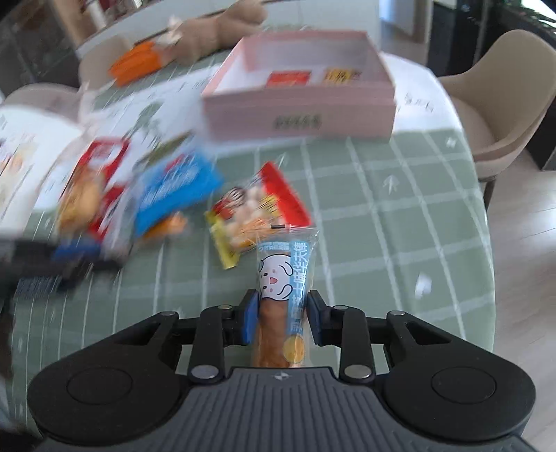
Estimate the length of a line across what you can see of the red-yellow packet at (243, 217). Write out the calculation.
Physical size ≈ 7.6 cm
Edges: (211, 235), (293, 191)
Size in the image = √((293 − 211)² + (235 − 191)²) = 93 px
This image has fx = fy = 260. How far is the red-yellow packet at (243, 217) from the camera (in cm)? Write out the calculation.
Distance from the camera = focal length × physical size ÷ size in the image = 260 × 7.6 ÷ 93 = 21.2 cm
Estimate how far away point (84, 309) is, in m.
0.206
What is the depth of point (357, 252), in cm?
19.7
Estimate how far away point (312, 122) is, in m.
0.248
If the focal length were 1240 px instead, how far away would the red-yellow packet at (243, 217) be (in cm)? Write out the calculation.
Distance from the camera = focal length × physical size ÷ size in the image = 1240 × 7.6 ÷ 93 = 101.3 cm
